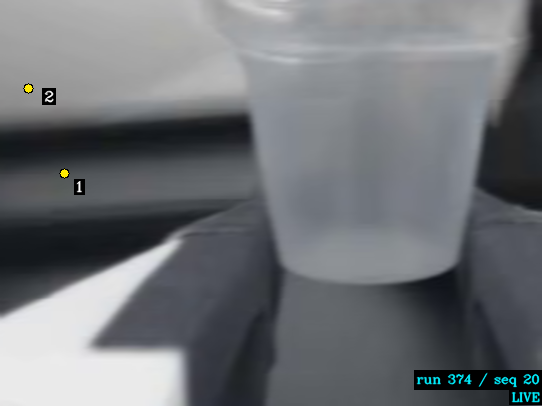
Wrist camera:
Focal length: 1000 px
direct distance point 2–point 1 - 7 inches
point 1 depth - 29 inches
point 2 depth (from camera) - 35 inches
